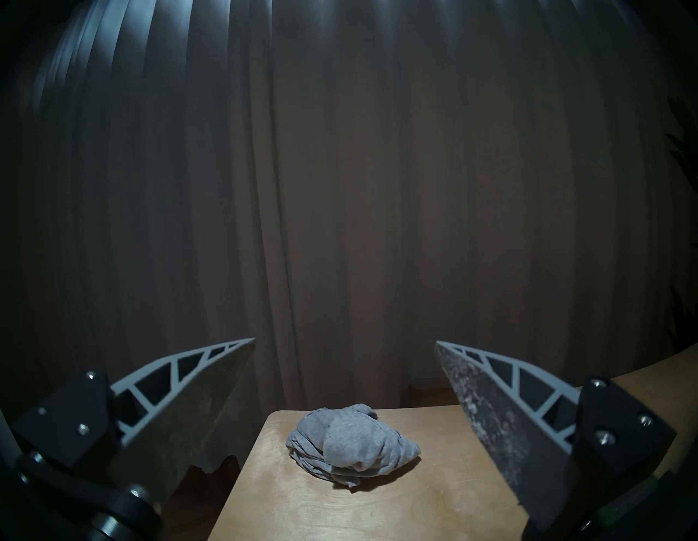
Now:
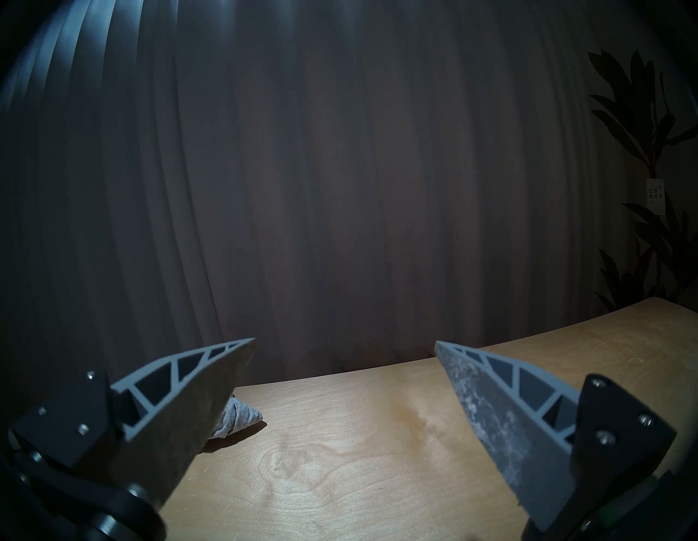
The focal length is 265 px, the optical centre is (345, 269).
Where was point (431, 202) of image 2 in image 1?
[528, 223]
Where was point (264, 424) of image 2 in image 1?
[419, 458]
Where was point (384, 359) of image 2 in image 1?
hidden
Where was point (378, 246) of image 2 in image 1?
[469, 264]
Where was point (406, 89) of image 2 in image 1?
[511, 106]
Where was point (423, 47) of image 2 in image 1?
[527, 66]
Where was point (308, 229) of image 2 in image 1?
[399, 240]
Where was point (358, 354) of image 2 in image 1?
[433, 374]
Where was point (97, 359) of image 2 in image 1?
[156, 353]
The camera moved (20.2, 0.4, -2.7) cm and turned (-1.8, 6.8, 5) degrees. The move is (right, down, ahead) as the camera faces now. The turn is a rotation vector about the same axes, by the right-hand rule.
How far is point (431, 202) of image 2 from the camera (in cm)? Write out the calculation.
Same point in image 1: (528, 223)
Lens distortion: too large to triangulate
Depth by eye ~ 96.0 cm
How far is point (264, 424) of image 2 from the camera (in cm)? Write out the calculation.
Same point in image 1: (419, 458)
Lens distortion: too large to triangulate
Depth by eye ~ 37.6 cm
